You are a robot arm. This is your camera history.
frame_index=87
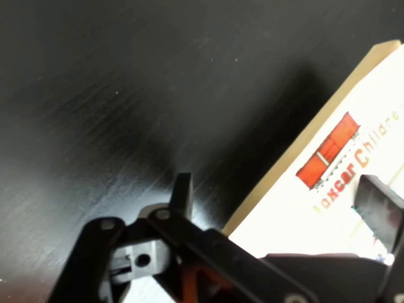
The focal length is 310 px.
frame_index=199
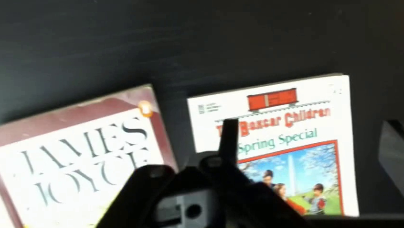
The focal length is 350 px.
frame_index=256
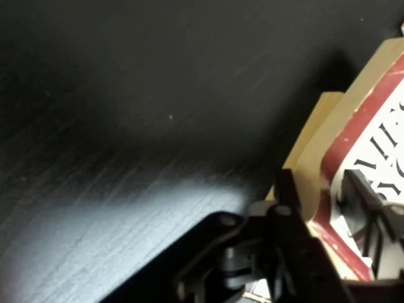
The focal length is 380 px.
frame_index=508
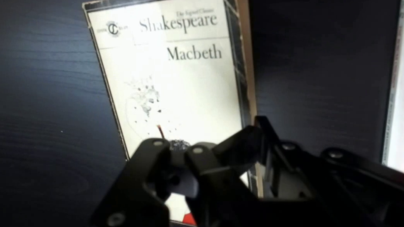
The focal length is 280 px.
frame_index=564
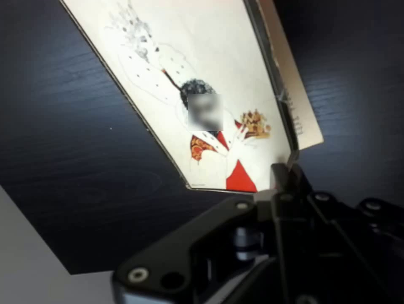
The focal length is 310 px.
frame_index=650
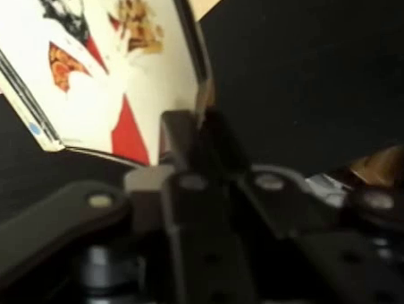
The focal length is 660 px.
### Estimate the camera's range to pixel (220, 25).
Roughly 36.9 cm.

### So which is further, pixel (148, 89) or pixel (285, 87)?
Pixel (285, 87).

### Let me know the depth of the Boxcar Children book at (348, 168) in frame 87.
Roughly 15.9 cm.

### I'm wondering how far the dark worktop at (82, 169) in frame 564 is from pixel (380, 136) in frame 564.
Roughly 23.4 cm.

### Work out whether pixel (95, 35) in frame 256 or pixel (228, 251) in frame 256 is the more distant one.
Pixel (95, 35) in frame 256.

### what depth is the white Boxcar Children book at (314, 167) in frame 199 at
Roughly 29.7 cm.

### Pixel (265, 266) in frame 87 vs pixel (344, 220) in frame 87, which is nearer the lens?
Pixel (265, 266) in frame 87.

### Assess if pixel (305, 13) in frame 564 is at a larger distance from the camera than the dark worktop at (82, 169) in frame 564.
No.

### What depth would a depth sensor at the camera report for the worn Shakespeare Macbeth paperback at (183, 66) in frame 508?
Roughly 20.0 cm.

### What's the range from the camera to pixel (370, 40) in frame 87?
Roughly 20.4 cm.

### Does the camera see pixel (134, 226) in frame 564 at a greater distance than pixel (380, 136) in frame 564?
Yes.

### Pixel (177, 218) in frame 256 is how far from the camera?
Roughly 17.1 cm.

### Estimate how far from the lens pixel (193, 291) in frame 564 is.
Roughly 9.0 cm.

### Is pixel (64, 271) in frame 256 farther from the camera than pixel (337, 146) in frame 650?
No.

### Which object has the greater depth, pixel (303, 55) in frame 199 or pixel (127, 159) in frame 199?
Pixel (303, 55) in frame 199.

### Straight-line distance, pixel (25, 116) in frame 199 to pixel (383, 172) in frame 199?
Roughly 31.3 cm.

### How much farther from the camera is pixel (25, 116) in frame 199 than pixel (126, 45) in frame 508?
5.2 cm.

